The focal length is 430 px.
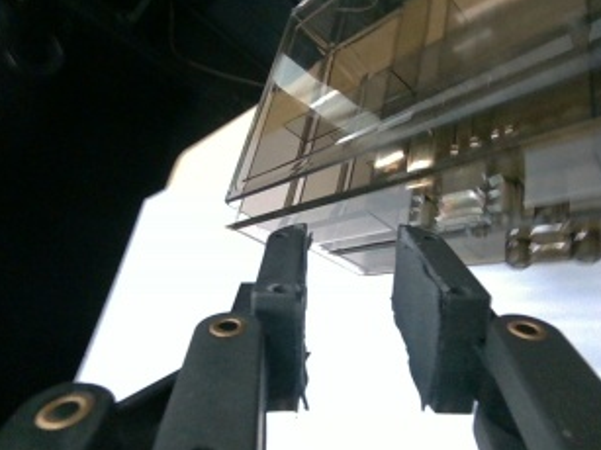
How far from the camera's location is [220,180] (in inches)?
19.63

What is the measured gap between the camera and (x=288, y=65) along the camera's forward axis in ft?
0.782

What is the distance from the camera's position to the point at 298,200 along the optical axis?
0.188 m

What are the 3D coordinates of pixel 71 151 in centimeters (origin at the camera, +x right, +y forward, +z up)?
(-62.0, 116.1, 19.9)

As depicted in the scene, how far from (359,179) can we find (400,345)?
105 millimetres

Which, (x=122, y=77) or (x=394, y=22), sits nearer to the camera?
(x=394, y=22)

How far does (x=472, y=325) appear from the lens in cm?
6.9

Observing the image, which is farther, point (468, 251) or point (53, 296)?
point (53, 296)

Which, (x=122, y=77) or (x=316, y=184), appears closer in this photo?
(x=316, y=184)

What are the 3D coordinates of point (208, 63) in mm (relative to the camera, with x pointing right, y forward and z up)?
(-280, 1304, 493)

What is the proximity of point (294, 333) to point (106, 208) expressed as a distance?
124.5cm

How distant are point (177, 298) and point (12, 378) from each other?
770mm

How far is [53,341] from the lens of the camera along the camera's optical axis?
102.7 cm

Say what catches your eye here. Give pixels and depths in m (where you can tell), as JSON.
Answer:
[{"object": "small metal handle", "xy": [545, 245], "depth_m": 0.168}, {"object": "smoky transparent drawer box", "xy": [482, 139]}]

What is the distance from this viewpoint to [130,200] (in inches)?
48.86

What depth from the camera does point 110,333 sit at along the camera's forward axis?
22.68 inches

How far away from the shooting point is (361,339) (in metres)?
0.243

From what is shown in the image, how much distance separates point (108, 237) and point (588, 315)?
120.5 cm
